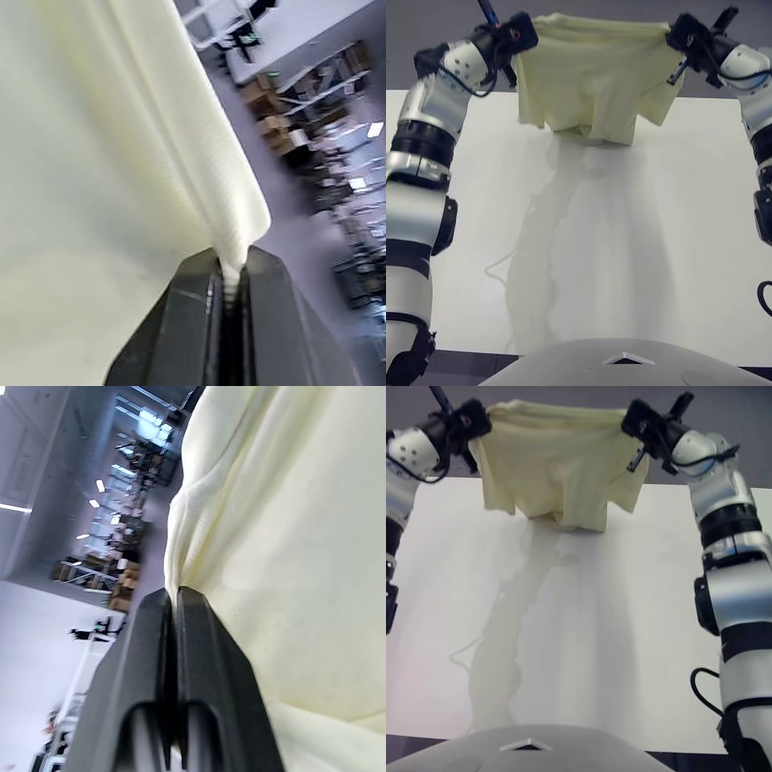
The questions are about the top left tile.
**I'd like the distance from the camera to the surface at (271,259). [cm] Round it. Answer in a sentence.**
The distance from the camera to the surface at (271,259) is 7 cm.

**Guess how far the surface at (127,107) is from the lens. [cm] Round it. Tell me briefly.**
The depth of the surface at (127,107) is 9 cm.

**How far into the scene is the surface at (128,80), counting from the camera? [cm] Round it. Answer in a sentence.**
From the look of it, the surface at (128,80) is 9 cm from the camera.

**What's the distance from my viewpoint to the surface at (210,334)? [cm] Round it. Answer in a sentence.**
In camera coordinates, the surface at (210,334) has a depth of 6 cm.

**Compute the depth of the surface at (210,218) in camera coordinates. [cm] Round it. Tell me briefly.**
The surface at (210,218) is at a depth of 8 cm.

**What depth does the camera see the surface at (188,285) at? [cm] Round it. Answer in a sentence.**
Measured from the camera, the surface at (188,285) is 7 cm away.

